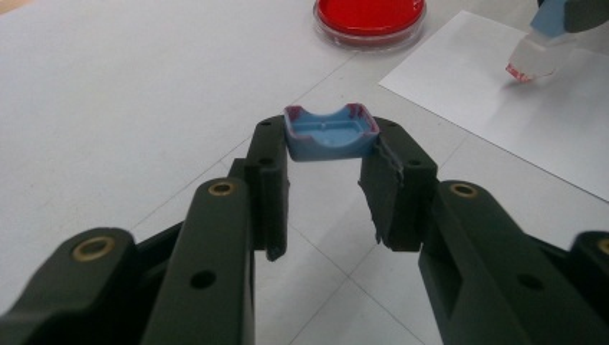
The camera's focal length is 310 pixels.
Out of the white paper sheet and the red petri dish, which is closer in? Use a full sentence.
Weighing the white paper sheet against the red petri dish for camera distance, the nearer is the white paper sheet.
